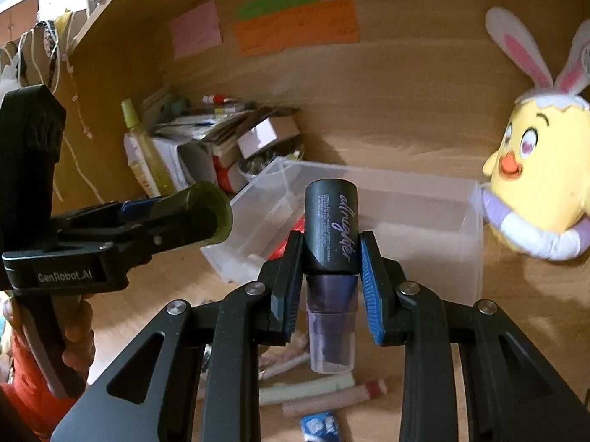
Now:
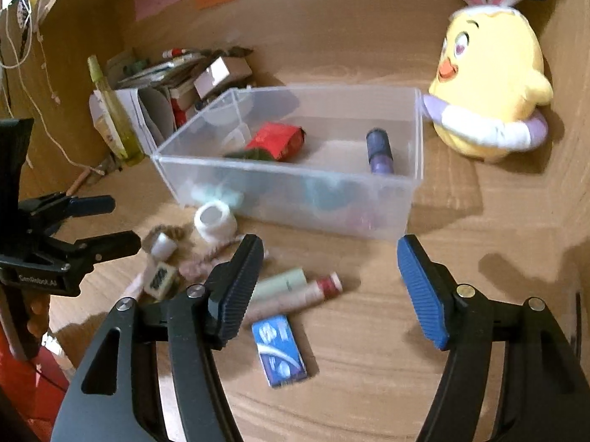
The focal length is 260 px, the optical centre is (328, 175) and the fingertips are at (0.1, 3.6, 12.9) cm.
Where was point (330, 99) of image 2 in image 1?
[387, 184]
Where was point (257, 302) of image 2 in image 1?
[307, 399]
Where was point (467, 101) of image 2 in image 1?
[527, 207]
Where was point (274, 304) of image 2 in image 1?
[323, 401]
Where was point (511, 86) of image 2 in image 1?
[572, 195]
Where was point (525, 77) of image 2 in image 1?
[587, 186]
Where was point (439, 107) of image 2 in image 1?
[500, 212]
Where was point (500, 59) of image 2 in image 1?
[566, 165]
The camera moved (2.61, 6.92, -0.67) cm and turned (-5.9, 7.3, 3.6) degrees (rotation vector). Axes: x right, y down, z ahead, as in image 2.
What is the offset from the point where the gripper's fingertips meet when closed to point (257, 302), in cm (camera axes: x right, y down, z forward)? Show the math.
In image 1: (307, 399)
Lens distortion: too large to triangulate
Depth ~ 16.8 cm
Right of the camera ~ -5.2 cm
Down from the camera ~ 9.2 cm
Offset = (right, down, depth) - fingertips = (-5.2, 9.2, 16.8) - (0.1, 3.6, 12.9) = (-5.3, 5.6, 3.9) cm
Between the fingers? no
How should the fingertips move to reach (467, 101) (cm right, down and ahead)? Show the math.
In image 1: (527, 207)
Lens distortion: too large to triangulate
Depth ~ 21.6 cm
Right of the camera ~ 13.3 cm
Down from the camera ~ -7.2 cm
Offset = (right, down, depth) - fingertips = (13.3, -7.2, 21.6) - (0.1, 3.6, 12.9) = (13.2, -10.8, 8.7) cm
Between the fingers? no
